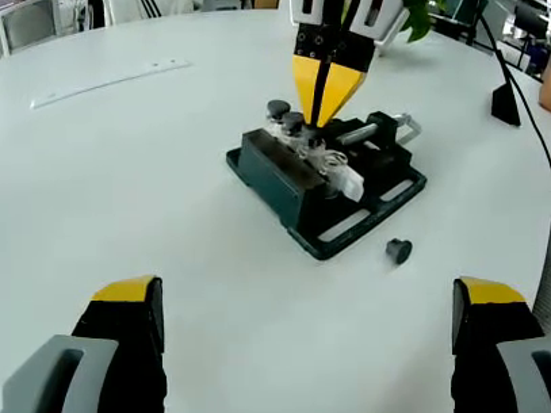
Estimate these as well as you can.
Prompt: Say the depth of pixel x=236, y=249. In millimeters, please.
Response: 196 mm

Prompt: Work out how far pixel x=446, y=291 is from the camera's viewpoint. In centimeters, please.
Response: 17 cm

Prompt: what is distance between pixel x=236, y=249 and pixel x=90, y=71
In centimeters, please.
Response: 49 cm

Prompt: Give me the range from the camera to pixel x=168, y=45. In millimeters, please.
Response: 540 mm

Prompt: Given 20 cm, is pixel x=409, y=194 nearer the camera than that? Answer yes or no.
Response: no

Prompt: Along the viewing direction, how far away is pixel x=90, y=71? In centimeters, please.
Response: 42 cm

